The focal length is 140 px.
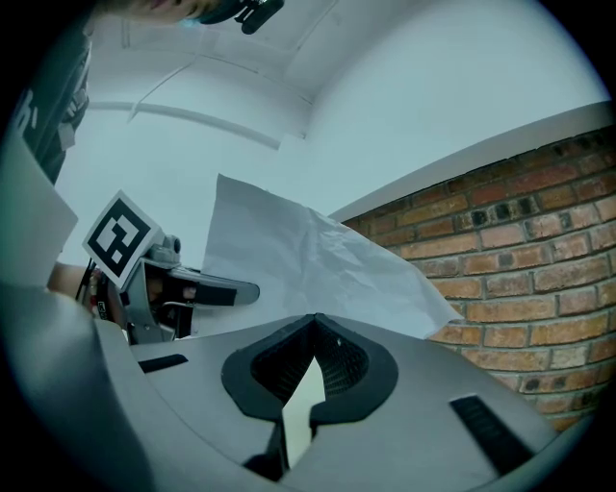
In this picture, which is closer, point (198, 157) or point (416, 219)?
point (416, 219)

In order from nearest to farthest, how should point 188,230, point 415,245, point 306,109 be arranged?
point 415,245 < point 188,230 < point 306,109

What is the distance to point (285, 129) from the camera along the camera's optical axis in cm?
100.3

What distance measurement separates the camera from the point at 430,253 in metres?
0.35

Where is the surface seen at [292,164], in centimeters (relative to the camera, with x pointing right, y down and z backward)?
(-13.7, -54.4, -91.4)

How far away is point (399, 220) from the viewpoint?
45.6cm

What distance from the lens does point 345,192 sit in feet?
1.66

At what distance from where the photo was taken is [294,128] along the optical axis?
3.460 feet

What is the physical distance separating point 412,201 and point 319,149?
0.62 m

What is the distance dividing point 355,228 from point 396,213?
197 mm

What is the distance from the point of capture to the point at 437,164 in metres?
0.25

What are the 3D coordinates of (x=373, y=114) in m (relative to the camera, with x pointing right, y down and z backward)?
(0.233, -0.492, -0.417)

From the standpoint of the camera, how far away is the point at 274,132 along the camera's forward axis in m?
0.94

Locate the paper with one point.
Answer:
[298, 254]

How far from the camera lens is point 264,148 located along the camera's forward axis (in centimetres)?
95.3

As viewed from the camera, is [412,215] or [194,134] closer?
[412,215]

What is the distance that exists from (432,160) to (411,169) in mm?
57

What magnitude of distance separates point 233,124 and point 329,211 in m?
0.98
